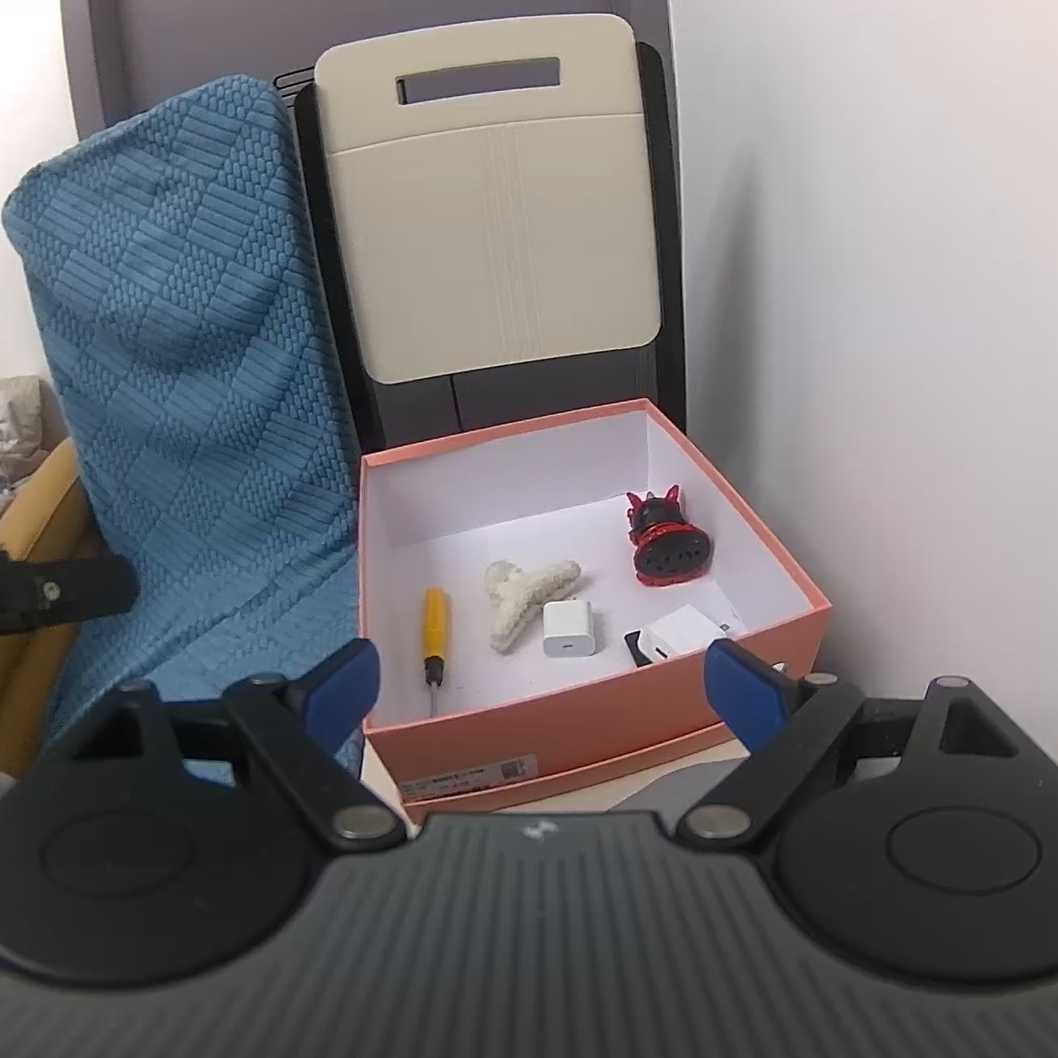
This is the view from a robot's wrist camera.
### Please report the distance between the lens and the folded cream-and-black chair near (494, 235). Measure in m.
0.475 m

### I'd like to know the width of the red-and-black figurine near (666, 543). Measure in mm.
61 mm

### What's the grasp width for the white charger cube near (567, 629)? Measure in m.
0.042 m

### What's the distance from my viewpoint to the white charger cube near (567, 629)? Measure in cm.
47.8 cm

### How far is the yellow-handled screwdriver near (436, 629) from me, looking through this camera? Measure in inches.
19.0 in

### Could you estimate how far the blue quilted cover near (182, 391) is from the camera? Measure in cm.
50.8 cm

